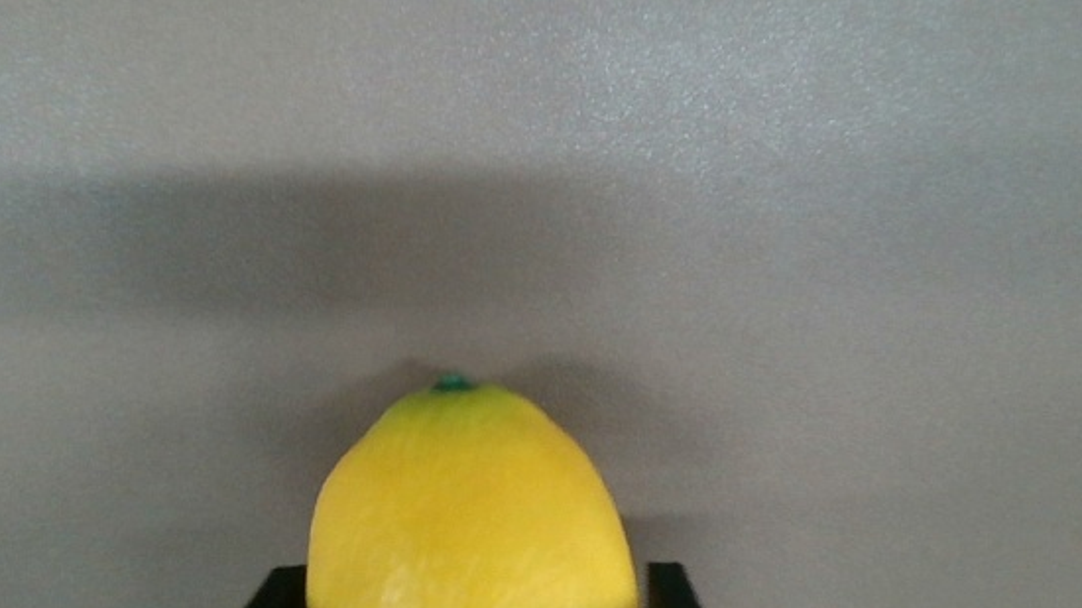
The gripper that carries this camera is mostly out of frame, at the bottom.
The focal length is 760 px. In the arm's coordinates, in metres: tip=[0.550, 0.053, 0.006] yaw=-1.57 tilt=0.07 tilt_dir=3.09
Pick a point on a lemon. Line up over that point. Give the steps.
Lemon: pixel (473, 579)
Spot straight below the gripper: (478, 593)
Gap right in the picture ≈ 0.002 m
Gap up in the picture ≈ 0.026 m
Picture right, in the arm's axes = (cos(yaw), sin(yaw)) = (cos(-1.57), sin(-1.57)) = (0.001, -1.000)
Picture up, in the arm's axes = (-sin(yaw), cos(yaw)) = (1.000, 0.001)
Move = gap right × picture right + gap up × picture up = 0.002 × (0.001, -1.000) + 0.026 × (1.000, 0.001) = (0.026, -0.002) m
Target = tip + move = (0.550, 0.053) + (0.026, -0.002) = (0.576, 0.051) m
Distance to move = √(0.026² + (-0.002)²) = 0.026 m
Lined up before the move (within 0.02 m)? 0.026 ≥ 0.02, so no
